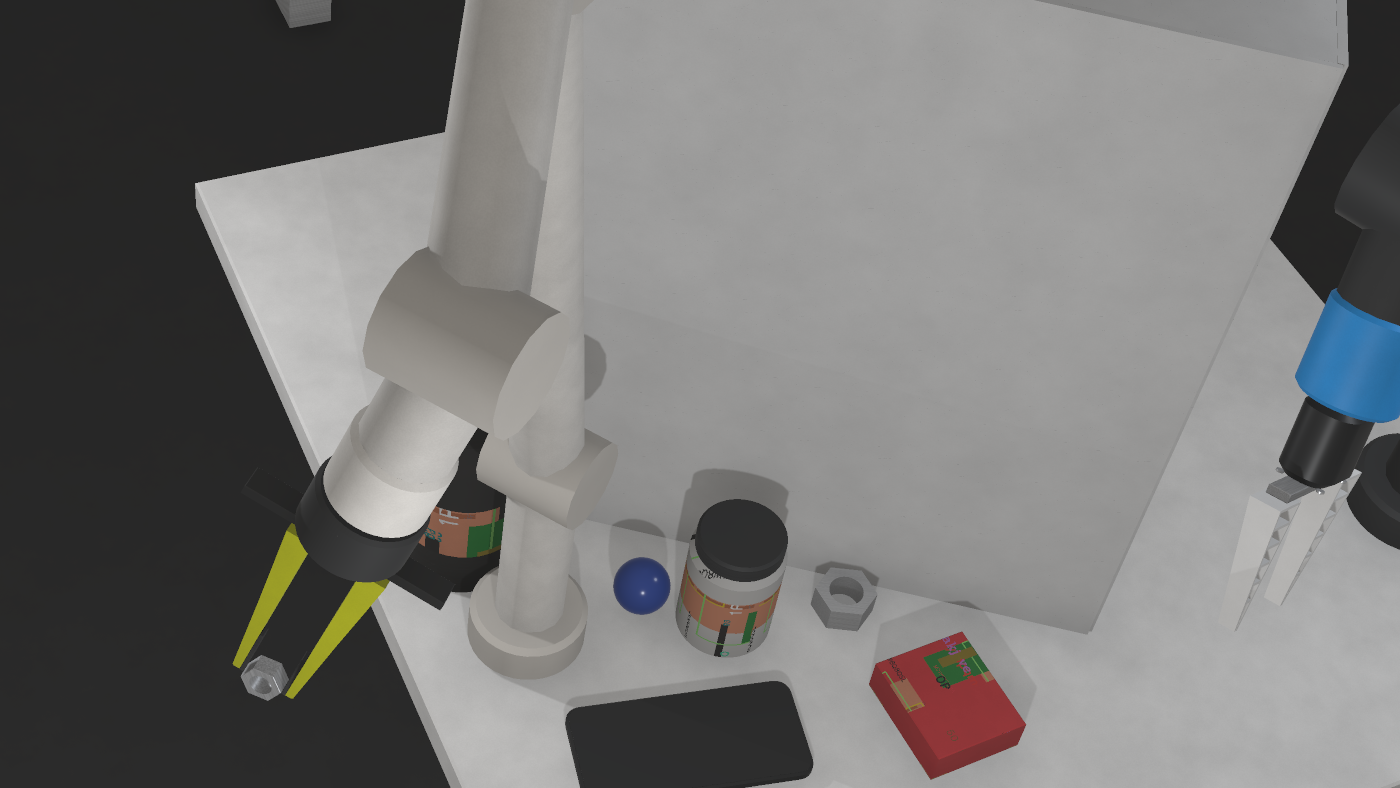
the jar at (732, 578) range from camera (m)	1.5
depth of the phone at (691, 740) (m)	1.5
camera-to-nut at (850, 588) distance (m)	1.6
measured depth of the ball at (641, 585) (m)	1.5
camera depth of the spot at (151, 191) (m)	2.8
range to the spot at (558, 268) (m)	1.2
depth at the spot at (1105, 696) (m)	1.5
